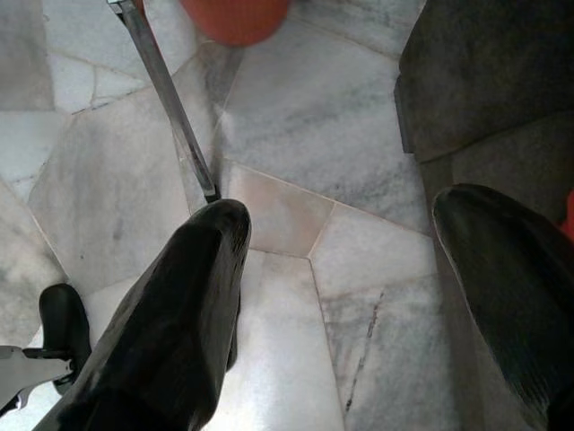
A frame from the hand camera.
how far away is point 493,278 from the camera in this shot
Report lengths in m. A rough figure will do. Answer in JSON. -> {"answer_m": 0.08}
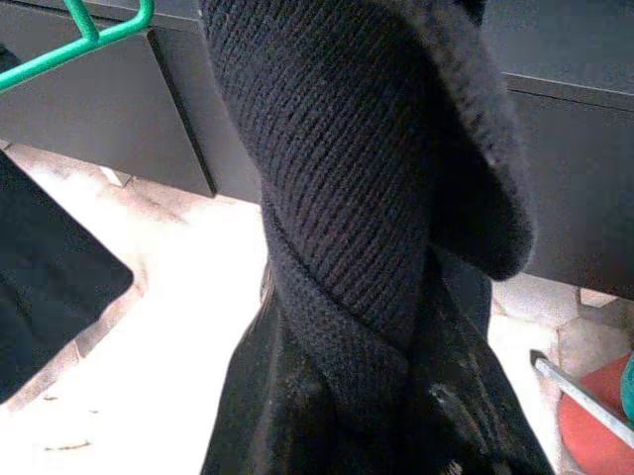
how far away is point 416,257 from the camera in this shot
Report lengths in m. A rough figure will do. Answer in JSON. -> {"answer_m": 0.06}
